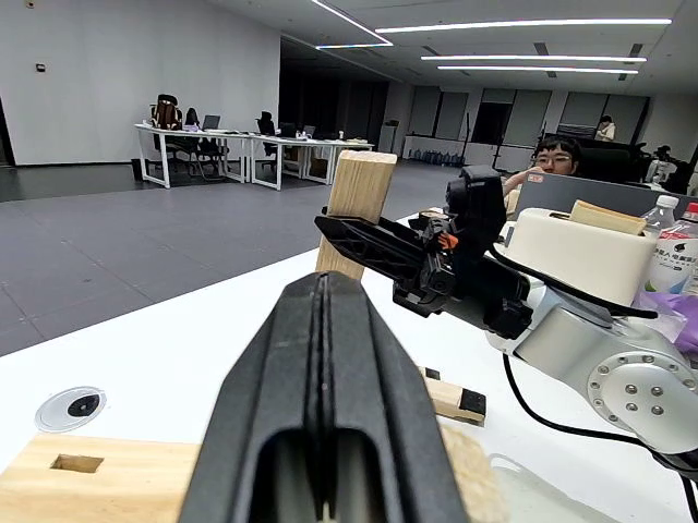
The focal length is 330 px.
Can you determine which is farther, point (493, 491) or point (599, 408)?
point (599, 408)

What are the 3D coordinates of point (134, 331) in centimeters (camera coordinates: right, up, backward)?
(-29.9, -8.1, -47.0)

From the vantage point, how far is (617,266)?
649 mm

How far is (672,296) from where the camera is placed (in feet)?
1.95

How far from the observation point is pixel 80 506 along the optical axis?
6.7cm

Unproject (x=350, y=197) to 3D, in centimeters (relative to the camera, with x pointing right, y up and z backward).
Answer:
(0.4, 5.5, -23.3)

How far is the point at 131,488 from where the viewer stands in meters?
0.08

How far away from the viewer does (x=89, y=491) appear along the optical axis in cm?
7.3

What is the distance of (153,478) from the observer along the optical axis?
84mm

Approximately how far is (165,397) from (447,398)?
32.2cm

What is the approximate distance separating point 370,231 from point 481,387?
32.4cm

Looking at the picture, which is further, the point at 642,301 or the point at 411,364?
the point at 642,301

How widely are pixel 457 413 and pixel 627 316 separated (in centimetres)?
21.2

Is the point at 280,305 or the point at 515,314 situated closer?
the point at 280,305

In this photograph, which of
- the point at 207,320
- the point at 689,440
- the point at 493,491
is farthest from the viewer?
the point at 207,320

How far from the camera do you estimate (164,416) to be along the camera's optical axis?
0.35 meters

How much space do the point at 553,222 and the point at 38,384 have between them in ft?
2.89

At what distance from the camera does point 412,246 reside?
0.24 metres

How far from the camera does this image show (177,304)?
1.800ft

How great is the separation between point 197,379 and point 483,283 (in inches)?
13.62

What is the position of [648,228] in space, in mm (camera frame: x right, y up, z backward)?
(639, 98, -695)

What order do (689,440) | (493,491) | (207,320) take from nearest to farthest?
(493,491) → (689,440) → (207,320)

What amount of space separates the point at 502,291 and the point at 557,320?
3.9 centimetres
